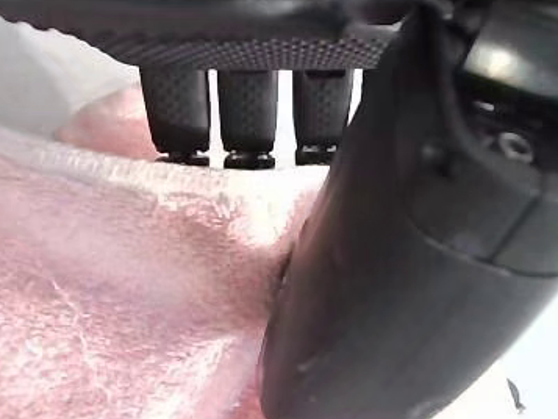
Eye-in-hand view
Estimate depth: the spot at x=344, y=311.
I'd estimate 7.9cm.
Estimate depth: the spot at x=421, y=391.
I'd estimate 8.0cm.
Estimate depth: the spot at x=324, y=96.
I'd estimate 11.9cm.
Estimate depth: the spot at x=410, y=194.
I'd estimate 6.4cm.
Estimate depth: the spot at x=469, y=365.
I'd estimate 7.4cm.
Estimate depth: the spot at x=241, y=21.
I'd estimate 6.2cm.
